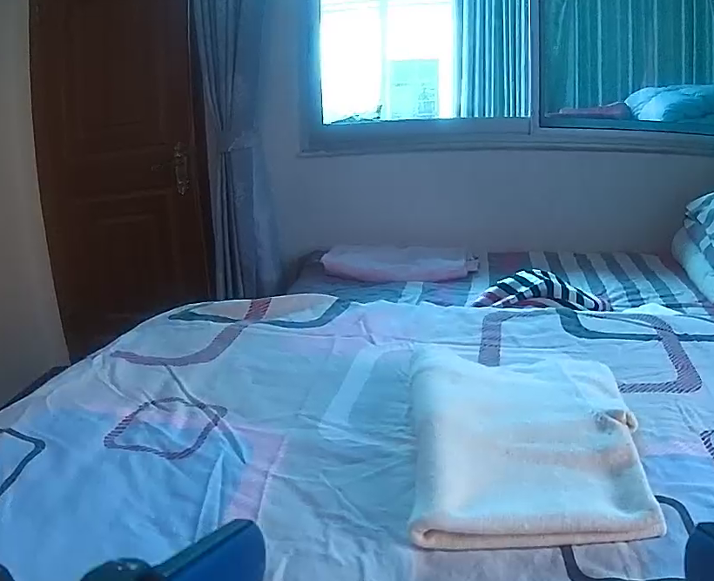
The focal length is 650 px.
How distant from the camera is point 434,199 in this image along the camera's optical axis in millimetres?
2352

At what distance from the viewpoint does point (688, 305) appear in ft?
5.456

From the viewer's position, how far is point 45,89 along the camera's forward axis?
249.7 cm

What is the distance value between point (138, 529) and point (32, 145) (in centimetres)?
261.8

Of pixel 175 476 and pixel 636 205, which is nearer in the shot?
pixel 175 476

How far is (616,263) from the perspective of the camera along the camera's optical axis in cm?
210.4

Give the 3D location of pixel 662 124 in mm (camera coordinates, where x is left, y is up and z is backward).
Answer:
(-1120, 659, -2213)

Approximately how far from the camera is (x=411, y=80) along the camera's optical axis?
2495 millimetres

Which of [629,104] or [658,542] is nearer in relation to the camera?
[658,542]

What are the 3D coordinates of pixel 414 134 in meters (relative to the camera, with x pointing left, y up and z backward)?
(-0.195, 0.575, -2.343)

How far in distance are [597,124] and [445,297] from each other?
3.253 ft

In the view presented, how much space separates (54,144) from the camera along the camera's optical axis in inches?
100.46

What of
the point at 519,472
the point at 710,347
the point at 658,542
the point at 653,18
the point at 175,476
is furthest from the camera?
the point at 653,18

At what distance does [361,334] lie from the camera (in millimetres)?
832

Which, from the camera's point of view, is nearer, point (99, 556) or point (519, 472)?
point (99, 556)

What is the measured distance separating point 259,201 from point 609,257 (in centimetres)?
127.8

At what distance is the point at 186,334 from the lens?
0.845 m

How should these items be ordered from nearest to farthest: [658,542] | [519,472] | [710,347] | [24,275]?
[658,542], [519,472], [710,347], [24,275]

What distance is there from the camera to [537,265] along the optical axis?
2123mm

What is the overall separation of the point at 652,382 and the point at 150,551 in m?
0.526

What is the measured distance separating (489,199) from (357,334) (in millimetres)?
1608

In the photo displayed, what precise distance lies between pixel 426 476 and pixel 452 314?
456 millimetres

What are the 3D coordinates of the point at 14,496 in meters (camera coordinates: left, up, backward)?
(0.301, -0.160, -0.480)
